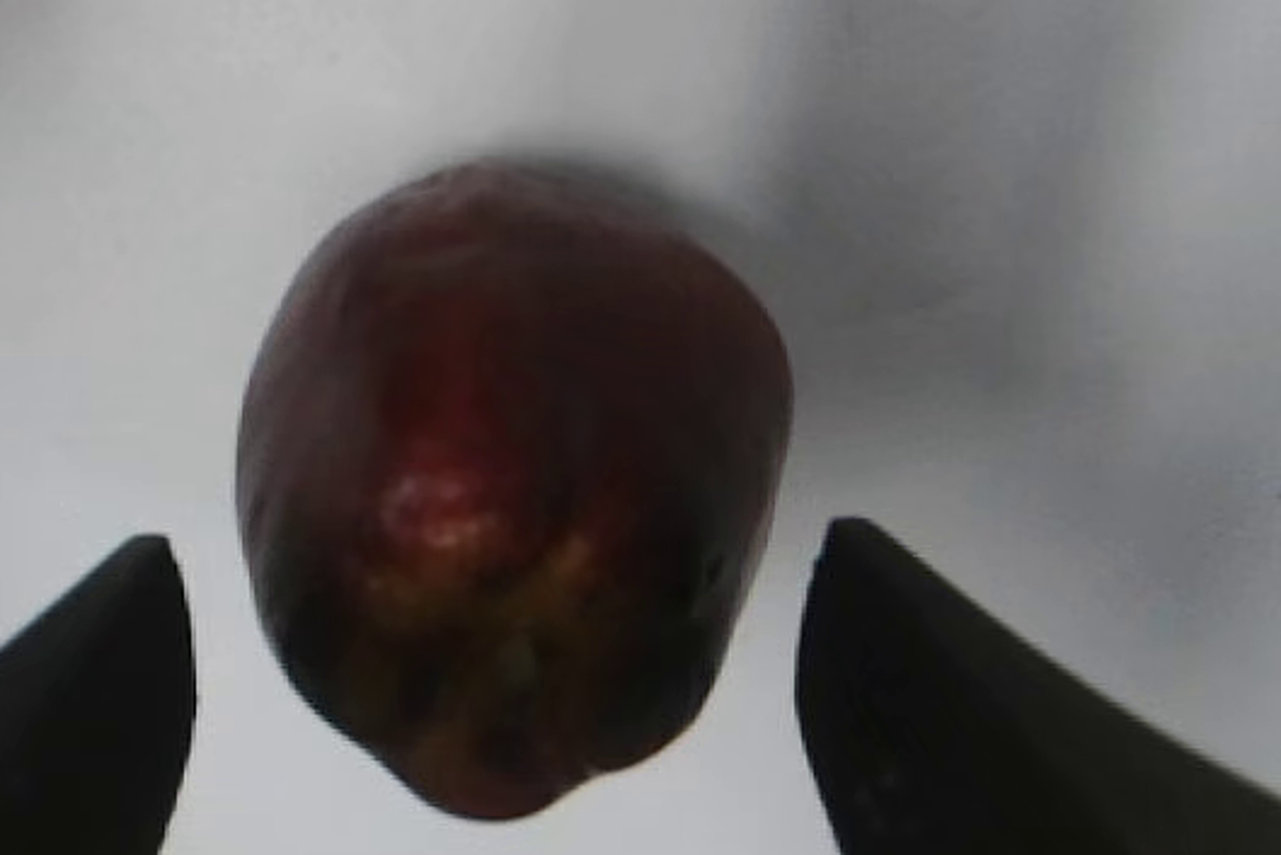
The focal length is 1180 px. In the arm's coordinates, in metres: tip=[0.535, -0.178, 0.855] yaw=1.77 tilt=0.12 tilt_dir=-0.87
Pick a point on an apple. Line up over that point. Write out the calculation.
Apple: at (550, 575)
Going straight down, the gripper lands at: (500, 629)
Offset right in the image ~ 0.006 m
Offset up in the image ~ 0.012 m
Image right, in the arm's axes = (cos(yaw), sin(yaw)) = (cos(1.77), sin(1.77)) = (-0.198, 0.980)
Image up, in the arm's axes = (-sin(yaw), cos(yaw)) = (-0.980, -0.198)
Move = offset right * image right + offset up * image up = 0.006 * (-0.198, 0.980) + 0.012 * (-0.980, -0.198) = (-0.013, 0.004) m
Target = tip + move = (0.535, -0.178) + (-0.013, 0.004) = (0.522, -0.174) m
Length of the move = sqrt((-0.013)**2 + 0.004**2) = 0.014 m
Lined up to begin with (within 0.02 m)? 0.014 < 0.02, so yes
